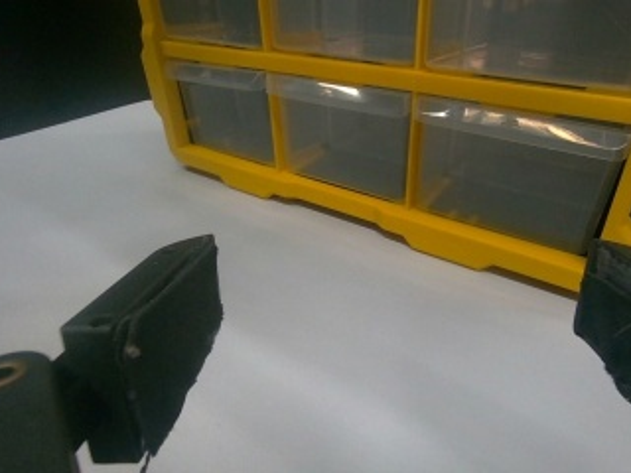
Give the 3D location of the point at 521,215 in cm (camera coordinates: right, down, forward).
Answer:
(12.8, -1.3, 25.5)

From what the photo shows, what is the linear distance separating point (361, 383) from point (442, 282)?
93 millimetres

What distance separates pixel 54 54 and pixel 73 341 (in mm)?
616

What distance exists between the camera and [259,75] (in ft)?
1.05

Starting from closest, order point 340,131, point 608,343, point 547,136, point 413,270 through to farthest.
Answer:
point 608,343 → point 547,136 → point 413,270 → point 340,131

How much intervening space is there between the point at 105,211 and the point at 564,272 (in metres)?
0.35

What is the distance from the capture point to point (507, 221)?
0.26 metres

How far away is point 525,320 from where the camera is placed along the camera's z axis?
0.23 metres

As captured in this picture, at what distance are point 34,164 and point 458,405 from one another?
0.47 metres

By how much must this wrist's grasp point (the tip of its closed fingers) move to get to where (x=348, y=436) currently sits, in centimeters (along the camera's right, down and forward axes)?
(-0.4, 8.0, 7.7)

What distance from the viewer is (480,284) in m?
0.26

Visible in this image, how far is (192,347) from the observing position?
0.281 ft

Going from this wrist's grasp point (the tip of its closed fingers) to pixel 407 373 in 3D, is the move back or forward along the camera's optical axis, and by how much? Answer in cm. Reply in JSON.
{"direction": "forward", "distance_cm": 10.2}

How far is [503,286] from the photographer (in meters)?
0.26

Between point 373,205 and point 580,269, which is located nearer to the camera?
point 580,269

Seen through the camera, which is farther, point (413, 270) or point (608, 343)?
point (413, 270)

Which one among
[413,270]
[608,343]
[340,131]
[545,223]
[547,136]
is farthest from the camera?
[340,131]

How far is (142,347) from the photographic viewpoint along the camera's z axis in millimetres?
70

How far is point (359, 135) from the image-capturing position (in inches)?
11.78

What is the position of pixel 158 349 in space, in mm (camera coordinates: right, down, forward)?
(-26, 19, 74)

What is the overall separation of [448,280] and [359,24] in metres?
0.17

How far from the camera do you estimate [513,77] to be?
219mm

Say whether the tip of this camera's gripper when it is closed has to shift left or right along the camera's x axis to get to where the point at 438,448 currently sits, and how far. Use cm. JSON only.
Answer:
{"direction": "right", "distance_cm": 3.4}

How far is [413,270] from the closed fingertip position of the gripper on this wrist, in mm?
176

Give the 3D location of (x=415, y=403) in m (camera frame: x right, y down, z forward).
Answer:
(0.047, 0.079, 0.198)

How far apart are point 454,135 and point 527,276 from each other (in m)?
0.10

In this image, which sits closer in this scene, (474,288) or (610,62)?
(610,62)
